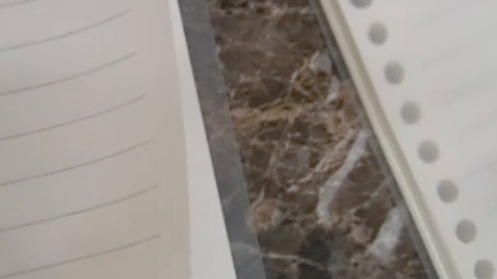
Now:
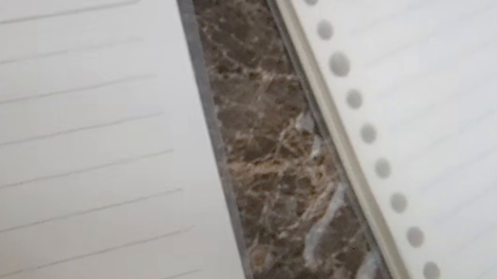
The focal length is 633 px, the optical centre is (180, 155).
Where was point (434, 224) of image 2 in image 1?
[471, 176]
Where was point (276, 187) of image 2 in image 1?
[286, 135]
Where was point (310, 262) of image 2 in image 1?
[324, 219]
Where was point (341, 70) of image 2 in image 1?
[362, 1]
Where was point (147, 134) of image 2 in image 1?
[137, 79]
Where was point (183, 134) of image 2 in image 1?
[178, 78]
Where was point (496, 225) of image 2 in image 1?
out of view
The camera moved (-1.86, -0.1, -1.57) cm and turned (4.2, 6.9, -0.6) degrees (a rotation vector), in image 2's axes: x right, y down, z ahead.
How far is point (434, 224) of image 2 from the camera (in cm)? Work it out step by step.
Match in image 1: (471, 176)
Lens distortion: small
Without the rotation = (471, 176) rotated by (-4.2, -6.9, 0.6) degrees = (384, 223)
Parallax in x = 384 - 434 = -50 px
Pixels from centre = 384 - 180 = 204 px
Depth = (focal length * move right - pixels from centre * move ahead) / parallax = (633 * (-1.86) - 204 * (-1.57)) / (-50) = (-1177.38 - (-320.28)) / (-50) = -857.1 / (-50) = 17.1 cm
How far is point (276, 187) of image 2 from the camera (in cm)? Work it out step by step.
Match in image 1: (286, 135)
Lens distortion: small
Without the rotation = (286, 135) rotated by (-4.2, -6.9, 0.6) degrees = (209, 182)
Parallax in x = 209 - 276 = -67 px
Pixels from centre = 209 - 180 = 29 px
Depth = (focal length * move right - pixels from centre * move ahead) / parallax = (633 * (-1.86) - 29 * (-1.57)) / (-67) = (-1177.38 - (-45.53)) / (-67) = -1131.85 / (-67) = 16.9 cm
